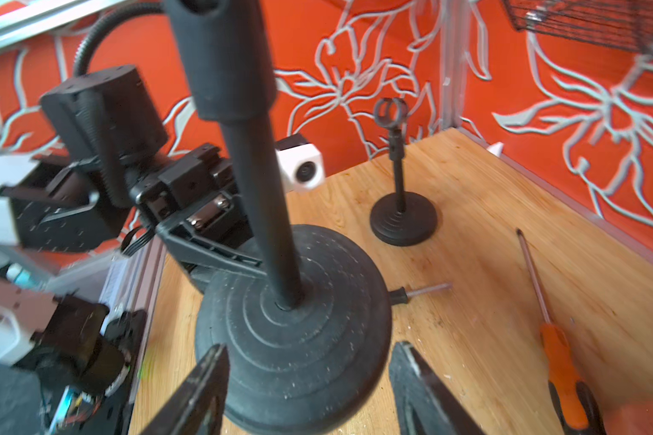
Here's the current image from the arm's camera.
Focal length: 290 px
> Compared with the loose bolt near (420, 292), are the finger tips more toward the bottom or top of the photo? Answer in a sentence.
The finger tips are closer to the bottom edge than the loose bolt near (420, 292).
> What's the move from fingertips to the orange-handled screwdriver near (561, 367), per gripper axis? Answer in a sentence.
For the jaws to reach the orange-handled screwdriver near (561, 367), they need to travel 10.0 inches to the right, 7.4 inches down and 5.0 inches forward.
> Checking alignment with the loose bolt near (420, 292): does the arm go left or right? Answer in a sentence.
With the gripper as reference, the loose bolt near (420, 292) sits to the right.
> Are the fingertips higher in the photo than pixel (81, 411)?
Yes.
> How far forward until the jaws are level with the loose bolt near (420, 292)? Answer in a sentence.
The axial distance from the jaws to the loose bolt near (420, 292) is 9.8 inches.
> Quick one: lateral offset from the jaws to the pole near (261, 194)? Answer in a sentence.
The left/right gap between the gripper fingers and the pole near (261, 194) measures 0.7 inches to the left.
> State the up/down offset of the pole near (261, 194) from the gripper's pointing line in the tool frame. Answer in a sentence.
The gripper's vertical error to the pole near (261, 194), expressed in its own frame, is 1.9 inches up.
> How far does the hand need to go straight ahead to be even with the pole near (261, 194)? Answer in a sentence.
Counting only the direction the gripper points, the pole near (261, 194) is ahead of the jaw tips by 0.7 inches.
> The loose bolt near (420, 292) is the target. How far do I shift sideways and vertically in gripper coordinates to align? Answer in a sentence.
The alignment correction needed for the loose bolt near (420, 292) in the gripper's frame is 6.1 inches to the right and 8.3 inches down.
